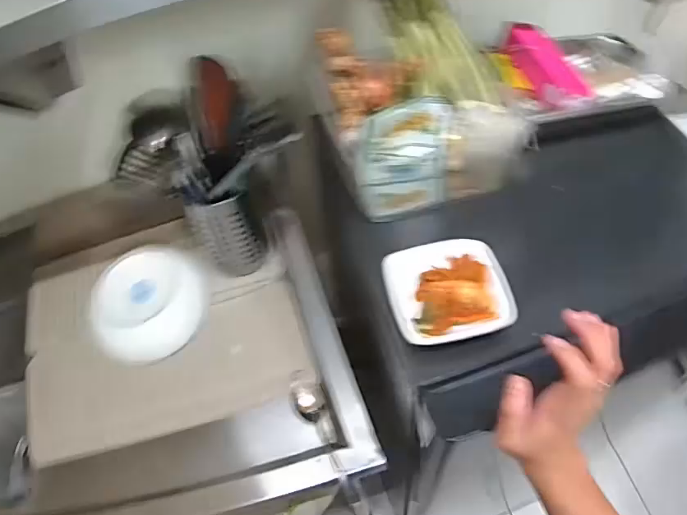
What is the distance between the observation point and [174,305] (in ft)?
2.515

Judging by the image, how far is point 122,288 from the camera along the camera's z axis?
0.783 m

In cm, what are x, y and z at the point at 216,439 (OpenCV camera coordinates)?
(-20.4, 28.2, 73.4)

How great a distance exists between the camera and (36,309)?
0.799 meters

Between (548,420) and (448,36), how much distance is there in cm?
41.6

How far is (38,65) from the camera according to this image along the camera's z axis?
0.629m

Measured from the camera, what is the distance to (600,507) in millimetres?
356

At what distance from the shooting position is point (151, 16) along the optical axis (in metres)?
0.706

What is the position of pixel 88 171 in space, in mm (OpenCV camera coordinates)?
(-475, -154, 836)

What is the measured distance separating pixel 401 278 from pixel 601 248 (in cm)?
35.3

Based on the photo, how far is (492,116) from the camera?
0.481m

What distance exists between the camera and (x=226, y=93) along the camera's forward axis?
0.711m

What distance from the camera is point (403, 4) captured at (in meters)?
0.537

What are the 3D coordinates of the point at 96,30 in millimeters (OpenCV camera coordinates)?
(-404, -355, 675)
